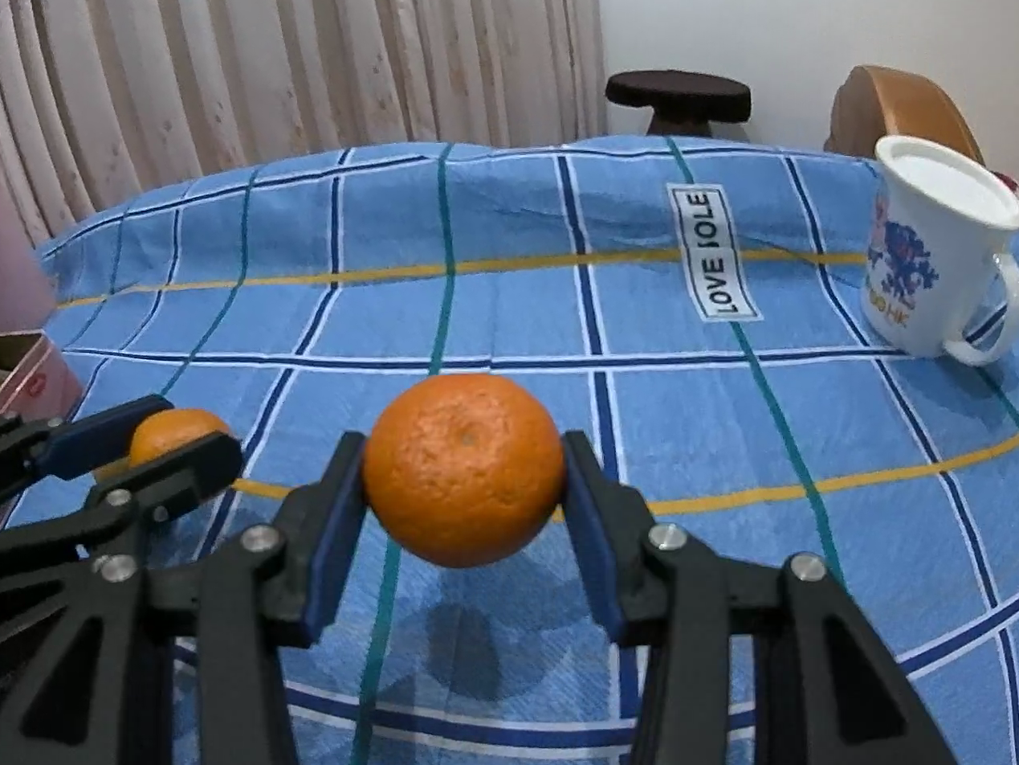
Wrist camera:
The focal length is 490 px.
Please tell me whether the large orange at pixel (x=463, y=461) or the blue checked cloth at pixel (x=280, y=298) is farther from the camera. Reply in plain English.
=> The blue checked cloth is further.
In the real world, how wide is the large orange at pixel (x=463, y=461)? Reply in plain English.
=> I'd say 4.4 centimetres.
